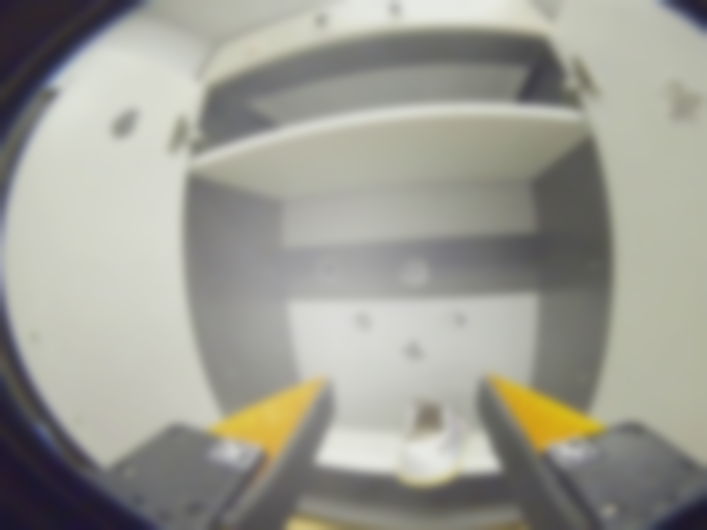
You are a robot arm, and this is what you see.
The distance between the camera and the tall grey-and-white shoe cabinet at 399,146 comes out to 32 centimeters.
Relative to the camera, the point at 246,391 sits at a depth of 40 centimeters.
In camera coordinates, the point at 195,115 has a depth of 31 centimeters.
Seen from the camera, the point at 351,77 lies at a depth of 36 centimeters.
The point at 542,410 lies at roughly 9 centimeters from the camera.
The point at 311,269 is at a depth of 57 centimeters.
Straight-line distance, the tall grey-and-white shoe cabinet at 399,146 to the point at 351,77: 19 centimeters.
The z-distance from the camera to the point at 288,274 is 58 centimeters.
